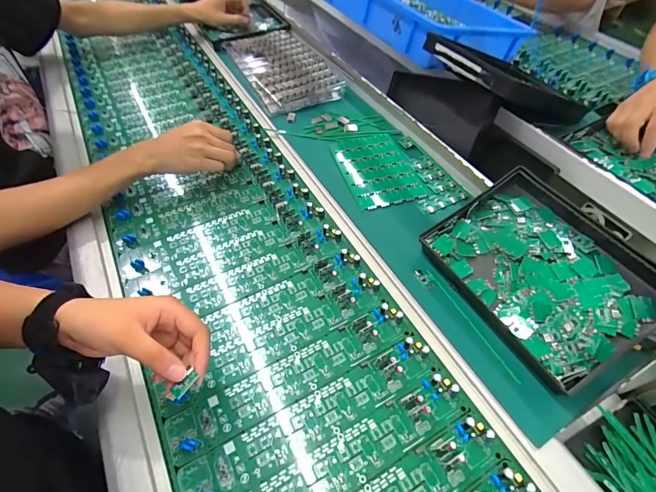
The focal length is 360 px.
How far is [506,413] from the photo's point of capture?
0.36 m

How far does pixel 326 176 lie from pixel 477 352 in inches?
13.45

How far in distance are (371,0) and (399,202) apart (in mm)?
512

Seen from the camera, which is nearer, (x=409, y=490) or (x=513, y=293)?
(x=409, y=490)

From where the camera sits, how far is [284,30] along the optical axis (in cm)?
90.7

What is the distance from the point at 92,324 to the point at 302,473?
231mm

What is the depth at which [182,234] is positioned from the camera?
20.44 inches

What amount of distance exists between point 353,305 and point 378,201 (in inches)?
7.00

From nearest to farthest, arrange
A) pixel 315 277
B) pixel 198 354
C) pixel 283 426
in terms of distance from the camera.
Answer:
pixel 198 354 < pixel 283 426 < pixel 315 277

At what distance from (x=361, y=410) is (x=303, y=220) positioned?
0.28m

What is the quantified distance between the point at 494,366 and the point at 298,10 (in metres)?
1.36

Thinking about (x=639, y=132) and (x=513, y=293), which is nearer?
(x=513, y=293)

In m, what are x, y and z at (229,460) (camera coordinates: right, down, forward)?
(-0.095, 0.206, 0.344)

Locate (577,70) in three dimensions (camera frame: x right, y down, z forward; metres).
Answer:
(0.575, -0.404, 0.824)

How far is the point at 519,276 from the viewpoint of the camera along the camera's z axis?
1.401 ft

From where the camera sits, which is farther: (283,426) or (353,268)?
(353,268)

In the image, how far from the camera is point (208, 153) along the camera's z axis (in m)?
0.53

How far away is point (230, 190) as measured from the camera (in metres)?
0.57

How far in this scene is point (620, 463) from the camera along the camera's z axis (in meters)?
0.41

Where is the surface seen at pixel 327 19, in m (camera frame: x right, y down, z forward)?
(-0.001, -0.668, 1.053)

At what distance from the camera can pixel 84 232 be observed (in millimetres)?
498

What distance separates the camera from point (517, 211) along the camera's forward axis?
0.47 meters

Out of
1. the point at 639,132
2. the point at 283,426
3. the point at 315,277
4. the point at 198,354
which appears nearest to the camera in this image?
the point at 198,354
